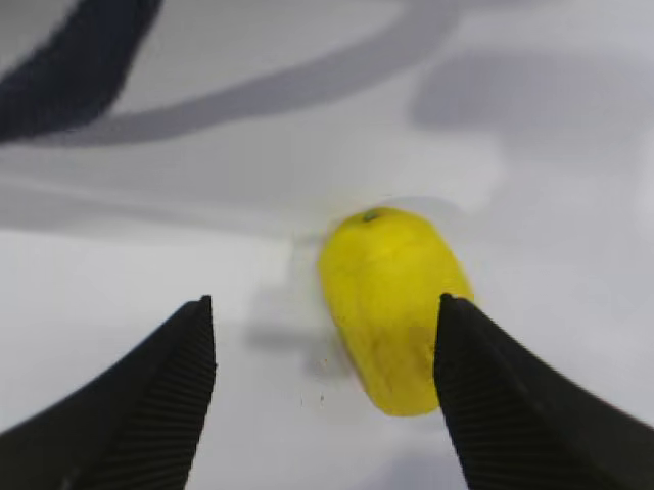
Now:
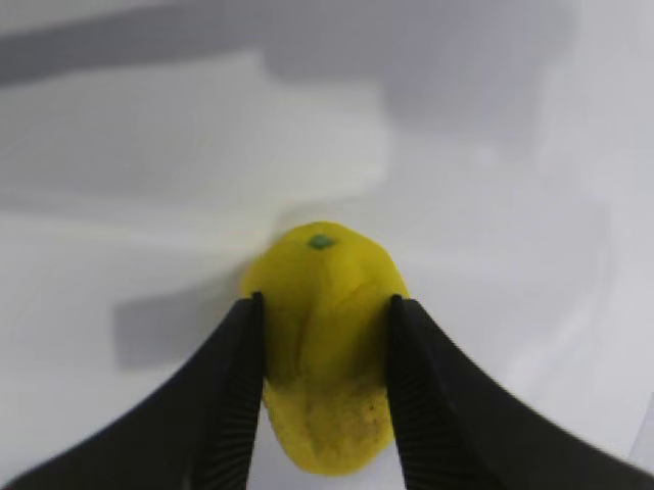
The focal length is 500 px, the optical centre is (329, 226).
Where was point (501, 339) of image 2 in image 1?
[575, 340]
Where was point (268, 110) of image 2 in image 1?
[337, 137]
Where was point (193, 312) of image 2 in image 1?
[287, 297]
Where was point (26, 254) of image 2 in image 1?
[171, 247]
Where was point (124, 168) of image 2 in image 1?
[235, 185]
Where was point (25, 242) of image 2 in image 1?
[170, 238]
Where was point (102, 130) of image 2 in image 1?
[221, 158]
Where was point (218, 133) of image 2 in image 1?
[300, 156]
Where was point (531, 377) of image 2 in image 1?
[616, 383]
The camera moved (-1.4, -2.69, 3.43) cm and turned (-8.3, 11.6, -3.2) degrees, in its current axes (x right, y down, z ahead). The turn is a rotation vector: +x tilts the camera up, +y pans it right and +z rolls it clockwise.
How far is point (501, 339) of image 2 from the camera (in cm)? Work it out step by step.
Match in image 1: (575, 340)
Lens distortion: small
With the camera's turn undone = (575, 340) rotated by (8.3, -11.6, 3.2) degrees = (451, 270)
Disparity in y = 270 - 339 = -69 px
Pixels from centre = 270 - 226 = 44 px
Depth = (focal length * move down - pixels from centre * move ahead) / disparity = (500 * (-2.69) - 44 * 3.43) / (-69) = (-1345 - 150.92) / (-69) = -1495.92 / (-69) = 21.7 cm
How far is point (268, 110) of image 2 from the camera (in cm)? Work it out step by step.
Match in image 1: (337, 137)
Lens distortion: small
With the camera's turn undone = (337, 137) rotated by (8.3, -11.6, 3.2) degrees = (240, 55)
Disparity in y = 55 - 110 = -55 px
Pixels from centre = 55 - 226 = -171 px
Depth = (focal length * move down - pixels from centre * move ahead) / disparity = (500 * (-2.69) - (-171) * 3.43) / (-55) = (-1345 - (-586.53)) / (-55) = -758.47 / (-55) = 13.8 cm
